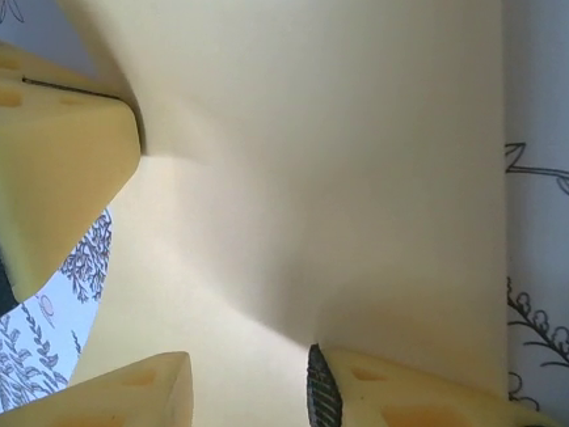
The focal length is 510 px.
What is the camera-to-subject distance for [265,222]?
0.309ft

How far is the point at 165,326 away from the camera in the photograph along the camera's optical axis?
126 millimetres

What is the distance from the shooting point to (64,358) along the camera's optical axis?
0.568 ft

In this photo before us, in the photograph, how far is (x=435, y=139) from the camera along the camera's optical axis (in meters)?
0.070

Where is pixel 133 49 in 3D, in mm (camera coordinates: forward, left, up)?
(103, 32, 34)

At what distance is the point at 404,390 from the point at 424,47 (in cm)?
4.8

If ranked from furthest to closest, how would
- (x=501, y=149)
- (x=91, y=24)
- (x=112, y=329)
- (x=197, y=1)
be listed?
(x=112, y=329) > (x=91, y=24) > (x=197, y=1) > (x=501, y=149)

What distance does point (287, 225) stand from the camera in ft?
0.298

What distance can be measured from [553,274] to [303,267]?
0.129ft

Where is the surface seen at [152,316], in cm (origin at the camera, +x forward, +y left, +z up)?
(12.9, 3.3, -2.6)

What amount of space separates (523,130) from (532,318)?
0.025 metres

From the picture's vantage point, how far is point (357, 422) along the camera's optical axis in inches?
2.67

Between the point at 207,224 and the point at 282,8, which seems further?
the point at 207,224

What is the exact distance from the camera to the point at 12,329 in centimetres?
19.8

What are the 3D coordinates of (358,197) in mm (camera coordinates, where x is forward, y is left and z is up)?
(80, -11, 3)

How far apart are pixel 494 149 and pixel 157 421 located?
55 millimetres

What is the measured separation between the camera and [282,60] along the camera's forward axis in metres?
0.081

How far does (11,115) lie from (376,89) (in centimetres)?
5.7

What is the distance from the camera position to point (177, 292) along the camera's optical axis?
0.389ft

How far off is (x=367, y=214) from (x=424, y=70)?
2.3 cm

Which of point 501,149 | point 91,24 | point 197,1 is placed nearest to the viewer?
point 501,149

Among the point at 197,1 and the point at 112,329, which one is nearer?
the point at 197,1
